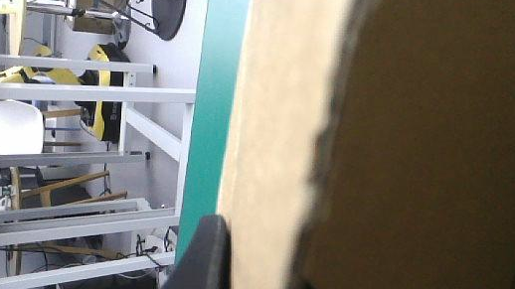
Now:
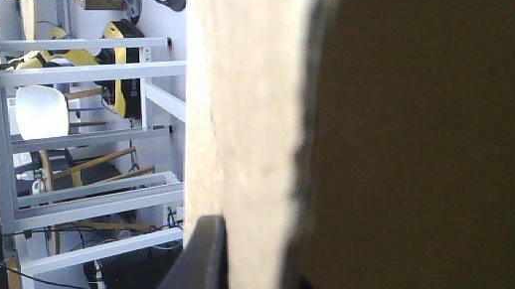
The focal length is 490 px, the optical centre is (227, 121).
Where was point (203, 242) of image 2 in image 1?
on the gripper
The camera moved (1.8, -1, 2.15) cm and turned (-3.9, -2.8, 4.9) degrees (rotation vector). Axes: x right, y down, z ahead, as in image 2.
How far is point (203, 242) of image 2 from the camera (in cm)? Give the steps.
Same point in image 1: it moves with the camera, so can't triangulate
Depth by eye ≈ 10.0 cm
